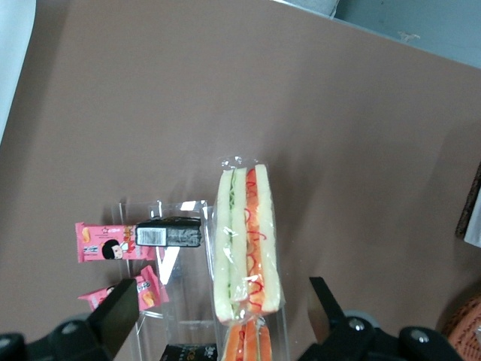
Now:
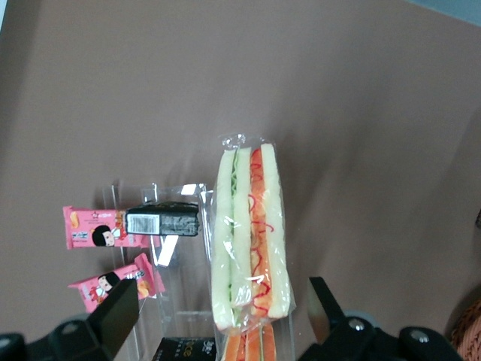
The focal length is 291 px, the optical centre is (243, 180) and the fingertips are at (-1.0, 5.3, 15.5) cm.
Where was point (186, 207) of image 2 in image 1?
[190, 221]
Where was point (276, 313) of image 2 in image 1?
[268, 308]
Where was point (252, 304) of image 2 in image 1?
[248, 300]
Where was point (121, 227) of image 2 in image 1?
[129, 241]
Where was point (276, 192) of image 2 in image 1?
[268, 206]
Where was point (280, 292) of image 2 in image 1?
[272, 290]
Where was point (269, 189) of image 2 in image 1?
[262, 203]
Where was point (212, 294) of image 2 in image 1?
[214, 294]
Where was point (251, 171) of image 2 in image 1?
[247, 188]
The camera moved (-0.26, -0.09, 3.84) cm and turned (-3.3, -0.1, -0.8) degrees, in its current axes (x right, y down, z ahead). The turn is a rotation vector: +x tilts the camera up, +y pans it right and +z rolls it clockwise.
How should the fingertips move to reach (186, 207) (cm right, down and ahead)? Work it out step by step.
Match in image 1: (190, 221)
Lens distortion: small
Without the rotation = (190, 221) rotated by (3.3, 0.1, 0.8) degrees = (190, 203)
Shift in x = 190 - 186 = 4 px, too small to triangulate
Depth by eye ≈ 29.9 cm
Right of the camera = (x - centre x) * depth / focal length = (186 - 243) * 29.9 / 291 = -5.9 cm
Down from the camera = (y - centre y) * depth / focal length = (207 - 180) * 29.9 / 291 = 2.8 cm
Offset = (right, down, depth) - fingertips = (-5.9, 2.8, 29.9) - (-1.0, 5.3, 15.5) = (-4.9, -2.5, 14.4) cm
Would the fingertips close on that exact spot? no
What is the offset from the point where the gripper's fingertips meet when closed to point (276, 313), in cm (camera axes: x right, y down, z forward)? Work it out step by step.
Match in image 1: (268, 308)
Lens distortion: small
Without the rotation = (268, 308) rotated by (3.3, 0.1, 0.8) degrees = (266, 289)
Shift in y = 289 - 313 = -24 px
Pixels from centre = 289 - 180 = 109 px
Depth = (focal length * move down - pixels from centre * move ahead) / shift = (291 * (-0.09) - 109 * 3.84) / (-24) = (-26.19 - 418.56) / (-24) = -444.75 / (-24) = 18.5 cm
Right of the camera = (x - centre x) * depth / focal length = (276 - 243) * 18.5 / 291 = 2.1 cm
Down from the camera = (y - centre y) * depth / focal length = (313 - 180) * 18.5 / 291 = 8.5 cm
Offset = (right, down, depth) - fingertips = (2.1, 8.5, 18.5) - (-1.0, 5.3, 15.5) = (3.1, 3.2, 3.0) cm
Would the fingertips close on that exact spot? no
